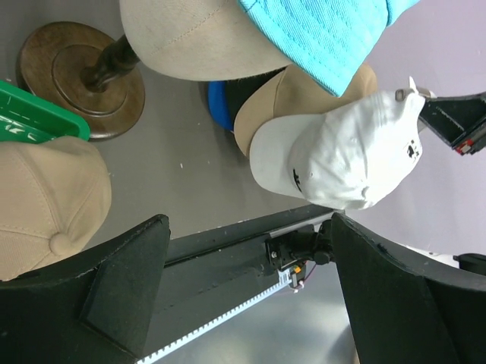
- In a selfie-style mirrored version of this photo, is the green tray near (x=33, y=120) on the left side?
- no
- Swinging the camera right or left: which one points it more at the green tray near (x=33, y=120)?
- left
